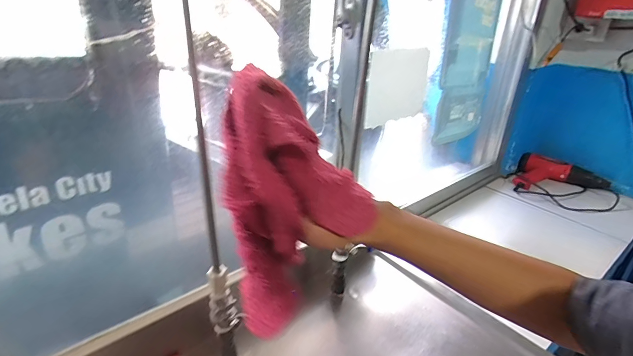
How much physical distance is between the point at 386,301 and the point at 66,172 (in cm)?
87.1

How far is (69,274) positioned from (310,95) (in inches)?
67.75

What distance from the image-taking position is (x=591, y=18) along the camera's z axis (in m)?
1.01

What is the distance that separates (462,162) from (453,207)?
1.053 ft

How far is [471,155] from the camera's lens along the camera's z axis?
1.39 m

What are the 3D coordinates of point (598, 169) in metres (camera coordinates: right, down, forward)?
(0.929, -0.028, 1.198)

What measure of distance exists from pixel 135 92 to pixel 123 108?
5.3cm

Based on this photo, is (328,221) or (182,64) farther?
(182,64)

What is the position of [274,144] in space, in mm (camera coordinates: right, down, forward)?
(-30, -24, 258)

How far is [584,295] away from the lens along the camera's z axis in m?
0.32

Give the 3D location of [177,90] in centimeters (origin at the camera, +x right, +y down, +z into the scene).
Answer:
(-91.8, -57.7, 240.1)

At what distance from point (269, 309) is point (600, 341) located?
0.27m

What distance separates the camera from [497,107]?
1.22 m

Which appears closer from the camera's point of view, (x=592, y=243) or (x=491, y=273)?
(x=491, y=273)

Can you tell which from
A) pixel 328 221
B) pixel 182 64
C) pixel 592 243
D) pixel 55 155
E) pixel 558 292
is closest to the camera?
pixel 328 221

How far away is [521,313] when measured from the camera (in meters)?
0.35

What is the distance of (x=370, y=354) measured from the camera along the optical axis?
642 millimetres

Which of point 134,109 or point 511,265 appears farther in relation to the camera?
point 134,109

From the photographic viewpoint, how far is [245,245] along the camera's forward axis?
267 millimetres

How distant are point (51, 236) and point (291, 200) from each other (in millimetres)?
987

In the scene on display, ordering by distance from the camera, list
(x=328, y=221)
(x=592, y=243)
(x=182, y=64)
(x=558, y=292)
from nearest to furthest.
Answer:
1. (x=328, y=221)
2. (x=558, y=292)
3. (x=592, y=243)
4. (x=182, y=64)

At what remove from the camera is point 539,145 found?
1.38 metres

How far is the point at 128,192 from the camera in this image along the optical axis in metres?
1.08
